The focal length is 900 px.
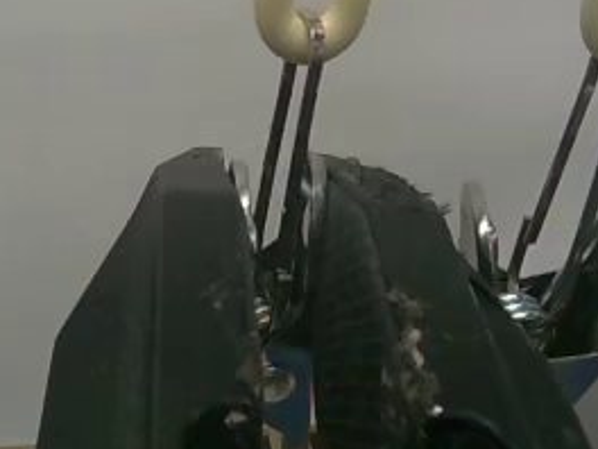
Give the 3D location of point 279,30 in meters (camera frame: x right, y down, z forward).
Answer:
(-0.002, -0.018, 0.083)

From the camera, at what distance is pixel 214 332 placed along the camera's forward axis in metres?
0.069

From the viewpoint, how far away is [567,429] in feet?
0.236

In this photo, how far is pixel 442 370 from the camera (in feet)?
0.230

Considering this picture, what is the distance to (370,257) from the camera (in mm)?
80

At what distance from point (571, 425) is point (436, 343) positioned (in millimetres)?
12

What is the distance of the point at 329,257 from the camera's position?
0.089 metres

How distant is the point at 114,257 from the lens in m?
0.078

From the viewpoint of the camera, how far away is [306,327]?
95mm

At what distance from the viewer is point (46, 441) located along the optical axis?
0.064 m

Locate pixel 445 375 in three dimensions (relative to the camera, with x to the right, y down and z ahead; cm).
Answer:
(1.1, 1.1, 7.0)

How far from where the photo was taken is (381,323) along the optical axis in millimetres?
74

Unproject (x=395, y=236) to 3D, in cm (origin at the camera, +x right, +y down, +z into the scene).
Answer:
(0.8, 0.1, 8.3)
